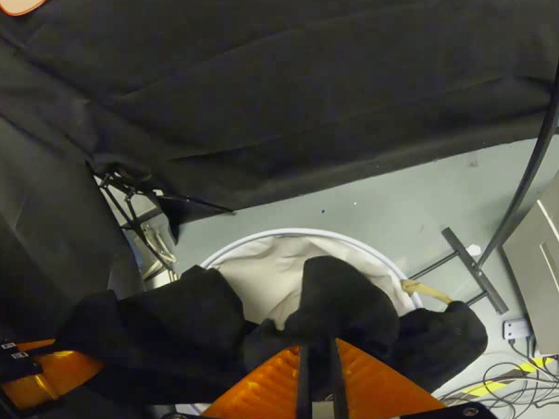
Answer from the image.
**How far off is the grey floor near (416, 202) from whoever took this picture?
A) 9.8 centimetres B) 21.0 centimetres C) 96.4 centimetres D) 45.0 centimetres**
C)

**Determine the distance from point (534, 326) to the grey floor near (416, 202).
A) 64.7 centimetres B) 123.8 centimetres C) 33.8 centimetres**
A)

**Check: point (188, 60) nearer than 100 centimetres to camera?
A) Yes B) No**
A)

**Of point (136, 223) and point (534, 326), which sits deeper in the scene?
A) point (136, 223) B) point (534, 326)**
A)

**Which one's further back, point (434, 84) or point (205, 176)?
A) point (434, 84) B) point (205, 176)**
B)

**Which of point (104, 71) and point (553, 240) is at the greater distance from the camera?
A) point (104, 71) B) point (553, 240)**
A)

